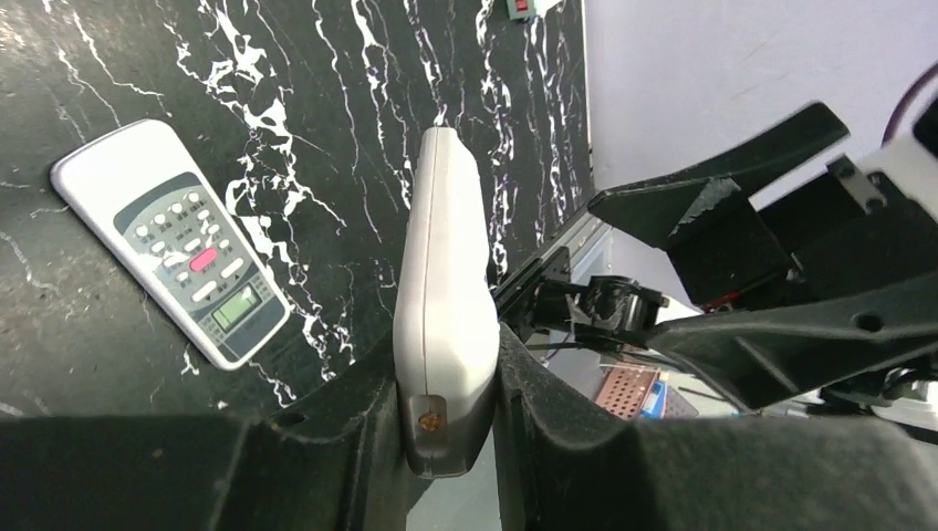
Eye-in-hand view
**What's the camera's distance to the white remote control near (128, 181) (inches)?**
~8 inches

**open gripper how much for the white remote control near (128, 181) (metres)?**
~0.05 metres

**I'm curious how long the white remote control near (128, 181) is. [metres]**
~0.13 metres

